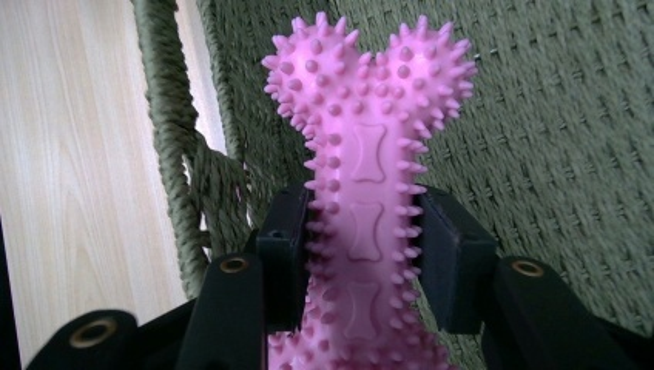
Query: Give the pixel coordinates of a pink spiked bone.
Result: 369,145
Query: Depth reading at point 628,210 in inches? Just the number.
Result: 6.7
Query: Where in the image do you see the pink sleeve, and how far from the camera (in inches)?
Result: Not found.
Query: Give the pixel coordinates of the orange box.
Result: Not in the image.
